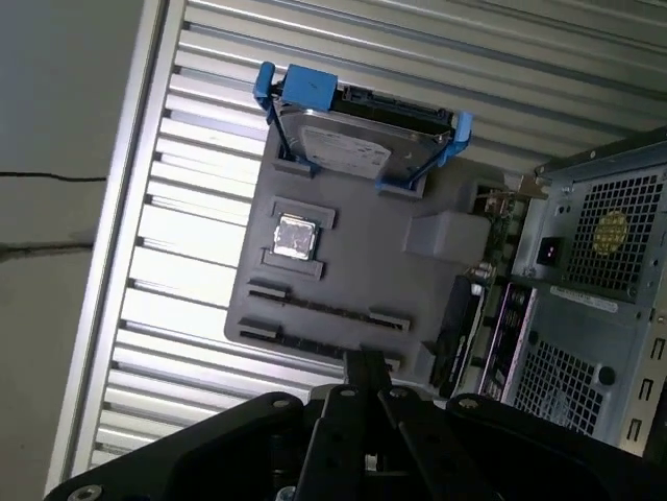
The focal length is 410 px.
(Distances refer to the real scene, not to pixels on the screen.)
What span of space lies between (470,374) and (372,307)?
11.5cm

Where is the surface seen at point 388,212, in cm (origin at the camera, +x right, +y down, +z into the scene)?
(4.8, -3.8, 36.6)

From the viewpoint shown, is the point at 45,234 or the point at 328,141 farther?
the point at 45,234

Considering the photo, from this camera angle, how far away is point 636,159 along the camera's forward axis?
0.839 ft

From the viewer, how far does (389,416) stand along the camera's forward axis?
0.103m

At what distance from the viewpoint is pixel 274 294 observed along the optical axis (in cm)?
34.7

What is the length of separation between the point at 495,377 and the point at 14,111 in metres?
1.418

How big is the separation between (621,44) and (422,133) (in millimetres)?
289

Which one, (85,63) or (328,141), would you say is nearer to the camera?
(328,141)

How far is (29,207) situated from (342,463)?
138.3 centimetres

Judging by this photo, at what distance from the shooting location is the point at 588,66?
0.369 meters

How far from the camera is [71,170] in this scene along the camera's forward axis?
116.2 centimetres

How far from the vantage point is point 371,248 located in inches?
14.46

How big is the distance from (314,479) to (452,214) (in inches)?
7.27

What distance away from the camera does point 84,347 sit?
37.3 cm

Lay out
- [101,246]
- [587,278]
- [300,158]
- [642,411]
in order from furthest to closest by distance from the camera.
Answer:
[101,246]
[300,158]
[587,278]
[642,411]

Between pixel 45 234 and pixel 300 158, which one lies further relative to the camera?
pixel 45 234

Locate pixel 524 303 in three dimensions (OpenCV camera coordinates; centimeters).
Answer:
(15.5, 3.9, 33.3)

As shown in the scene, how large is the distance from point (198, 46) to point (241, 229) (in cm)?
16.7

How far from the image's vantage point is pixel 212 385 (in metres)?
0.381

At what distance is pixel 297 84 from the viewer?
213 mm

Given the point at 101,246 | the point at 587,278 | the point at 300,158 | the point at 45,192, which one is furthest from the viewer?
the point at 45,192

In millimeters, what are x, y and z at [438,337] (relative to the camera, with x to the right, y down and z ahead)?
(88, 69, 348)
